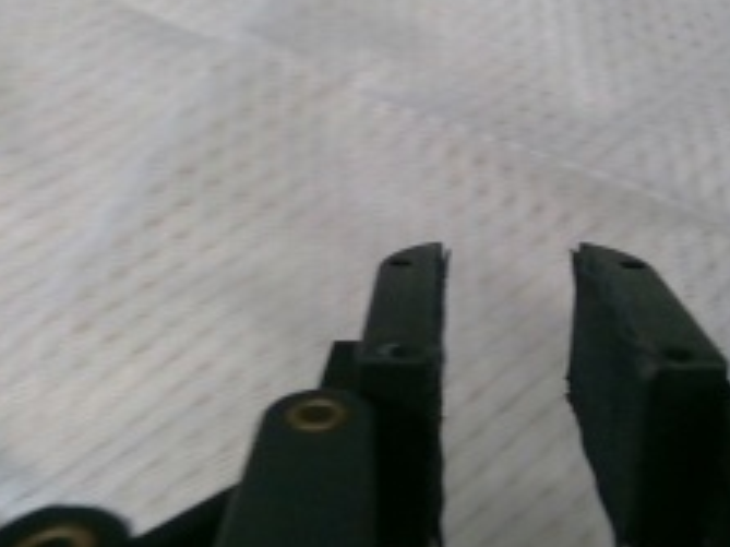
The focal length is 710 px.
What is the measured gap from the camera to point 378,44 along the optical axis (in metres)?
0.182

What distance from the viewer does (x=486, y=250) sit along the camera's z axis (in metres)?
0.160

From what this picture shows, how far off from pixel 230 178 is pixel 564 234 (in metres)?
0.078

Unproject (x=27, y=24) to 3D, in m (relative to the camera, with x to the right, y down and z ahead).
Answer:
(-0.084, -0.063, 0.185)

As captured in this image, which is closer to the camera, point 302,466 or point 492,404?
point 302,466

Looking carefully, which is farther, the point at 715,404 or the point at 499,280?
the point at 499,280

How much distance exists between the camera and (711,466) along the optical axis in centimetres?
7.2

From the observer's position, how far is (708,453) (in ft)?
0.236

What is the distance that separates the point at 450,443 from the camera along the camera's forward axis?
0.144 metres

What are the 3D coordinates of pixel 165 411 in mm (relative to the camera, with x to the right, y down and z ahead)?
(-40, 28, 149)

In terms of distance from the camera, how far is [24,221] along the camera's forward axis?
0.545 ft

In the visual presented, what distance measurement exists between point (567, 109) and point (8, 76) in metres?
0.137

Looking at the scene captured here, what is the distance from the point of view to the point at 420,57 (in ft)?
0.591

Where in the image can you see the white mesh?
[237, 152]

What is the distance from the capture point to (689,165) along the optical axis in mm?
166

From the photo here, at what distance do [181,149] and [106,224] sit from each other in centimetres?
2.4

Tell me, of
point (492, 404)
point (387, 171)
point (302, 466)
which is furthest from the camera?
point (387, 171)

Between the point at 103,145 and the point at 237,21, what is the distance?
0.047 m
